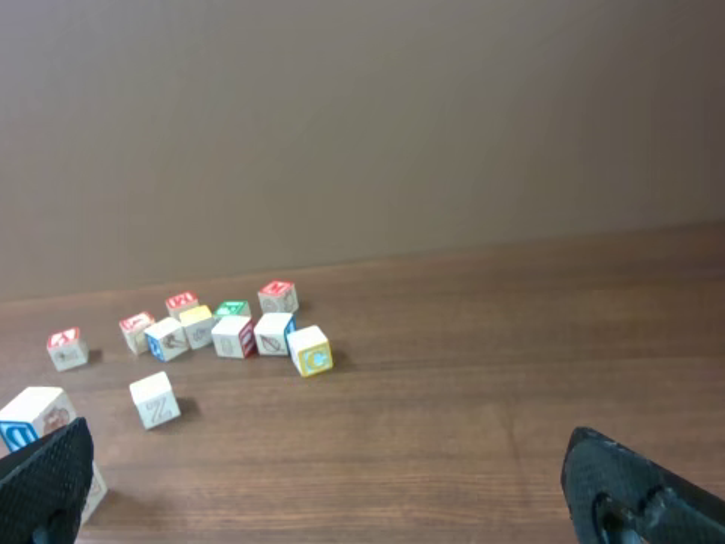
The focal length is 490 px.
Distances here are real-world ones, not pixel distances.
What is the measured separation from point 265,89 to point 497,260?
0.34 metres

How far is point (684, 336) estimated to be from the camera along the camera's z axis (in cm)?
42.4

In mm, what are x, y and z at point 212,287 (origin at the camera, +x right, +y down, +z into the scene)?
(-197, 21, 629)

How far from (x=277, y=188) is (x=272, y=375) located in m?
0.26

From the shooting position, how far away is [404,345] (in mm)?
459

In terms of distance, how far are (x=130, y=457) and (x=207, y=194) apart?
340mm

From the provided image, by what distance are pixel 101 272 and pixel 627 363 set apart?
0.63 m

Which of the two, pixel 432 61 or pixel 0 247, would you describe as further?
pixel 0 247

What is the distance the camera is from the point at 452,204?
1.999 feet

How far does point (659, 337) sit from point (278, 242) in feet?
1.39

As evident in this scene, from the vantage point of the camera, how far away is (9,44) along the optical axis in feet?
1.73

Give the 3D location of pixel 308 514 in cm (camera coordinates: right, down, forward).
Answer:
(-3.4, 15.2, 30.5)

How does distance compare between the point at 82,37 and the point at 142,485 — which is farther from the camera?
the point at 82,37

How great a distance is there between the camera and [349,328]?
1.624ft

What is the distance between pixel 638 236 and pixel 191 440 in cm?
54.3

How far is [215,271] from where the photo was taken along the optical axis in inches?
25.67

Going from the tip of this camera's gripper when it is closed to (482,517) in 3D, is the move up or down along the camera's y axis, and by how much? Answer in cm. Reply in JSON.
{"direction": "down", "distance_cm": 10.9}

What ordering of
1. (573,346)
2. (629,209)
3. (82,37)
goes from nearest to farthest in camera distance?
(573,346) → (82,37) → (629,209)

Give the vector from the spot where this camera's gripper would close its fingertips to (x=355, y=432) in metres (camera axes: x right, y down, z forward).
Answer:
(0.002, 0.085, 0.270)

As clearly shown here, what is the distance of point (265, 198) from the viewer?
1.993 feet

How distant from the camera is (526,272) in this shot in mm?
556

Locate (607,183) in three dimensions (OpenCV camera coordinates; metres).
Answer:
(0.288, -0.104, 0.597)

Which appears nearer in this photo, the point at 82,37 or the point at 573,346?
the point at 573,346

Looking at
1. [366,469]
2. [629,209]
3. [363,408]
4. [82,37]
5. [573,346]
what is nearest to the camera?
[366,469]

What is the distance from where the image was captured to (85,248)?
63.9 centimetres

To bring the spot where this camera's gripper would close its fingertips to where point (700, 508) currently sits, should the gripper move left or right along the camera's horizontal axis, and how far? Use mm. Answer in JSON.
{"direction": "right", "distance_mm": 51}

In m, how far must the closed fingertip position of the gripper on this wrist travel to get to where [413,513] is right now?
0.23
